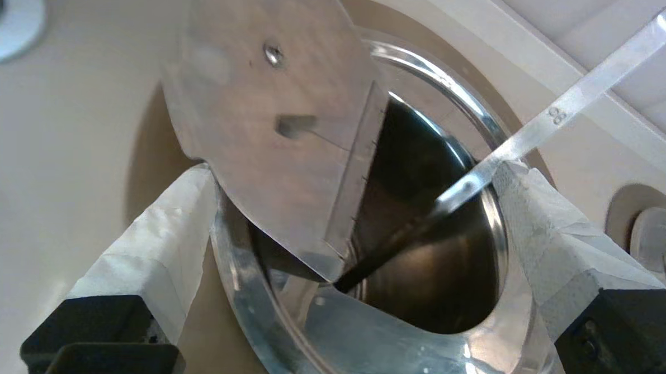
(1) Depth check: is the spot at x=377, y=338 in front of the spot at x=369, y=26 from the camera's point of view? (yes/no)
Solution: Yes
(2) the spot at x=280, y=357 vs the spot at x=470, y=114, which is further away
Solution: spot at x=470, y=114
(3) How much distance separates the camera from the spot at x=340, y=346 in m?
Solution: 0.161
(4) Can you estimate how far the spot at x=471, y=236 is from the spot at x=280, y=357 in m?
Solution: 0.156
